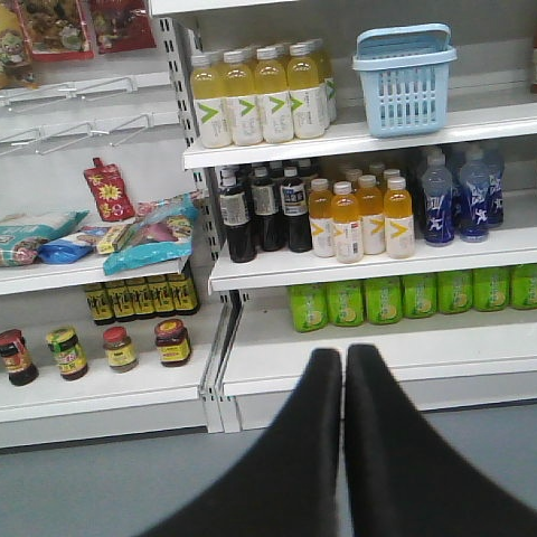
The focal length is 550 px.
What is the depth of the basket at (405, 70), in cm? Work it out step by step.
Real span ≈ 20.1 cm
Edges: (401, 27), (411, 134)
Apparent span = √((411 − 401)² + (134 − 27)²) = 107 px
Depth = focal length × real span ÷ apparent span = 550 × 20.1 ÷ 107 = 103.3 cm
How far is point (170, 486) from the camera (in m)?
1.250
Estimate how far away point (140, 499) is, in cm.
122.4
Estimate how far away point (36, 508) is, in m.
1.226
